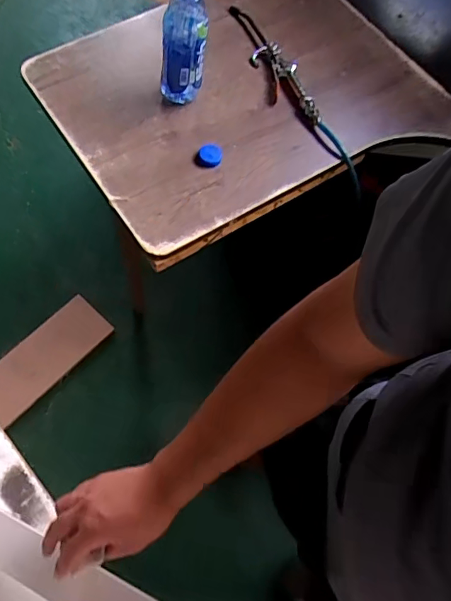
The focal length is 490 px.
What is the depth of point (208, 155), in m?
0.81
